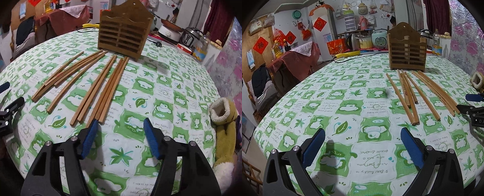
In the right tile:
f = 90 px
Distance between the rice cooker at pixel (x=379, y=40) and the slatted wooden utensil holder at pixel (x=407, y=49) please
Report lengths in centimeters. No need to be exact. Leave out the unit.

69

How far away from the viewer does the rice cooker at pixel (x=379, y=40) sit (centimeters)? No need to be exact. Leave out the unit.

79

For this image, determine the depth of the slatted wooden utensil holder at pixel (x=407, y=49). Report lengths in centimeters. No need to be exact. Leave out the unit.

26

How far is the point at (x=345, y=177) from me, looking through this camera (centimeters)? No need to be exact. Leave out the unit.

7

in the picture how much farther away the point at (x=425, y=91) is than the point at (x=307, y=151)
Report lengths in centimeters. No need to be exact. Leave out the unit.

12

Could you check which is nearer to the camera, the point at (x=315, y=135) or the point at (x=408, y=56)?

point at (x=315, y=135)

